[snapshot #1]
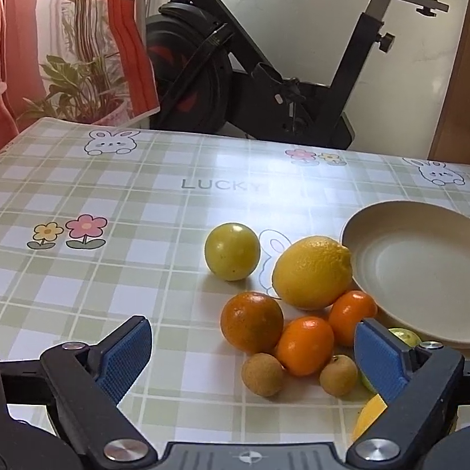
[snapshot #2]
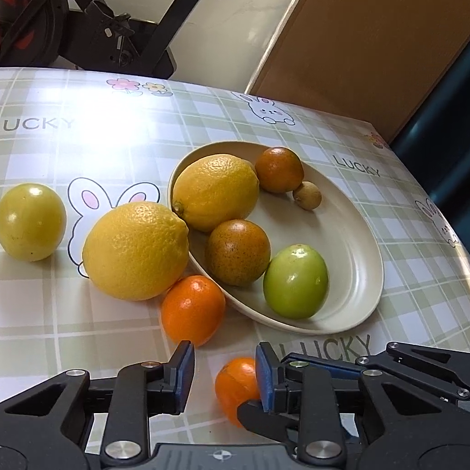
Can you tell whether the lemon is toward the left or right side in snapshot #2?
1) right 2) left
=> 2)
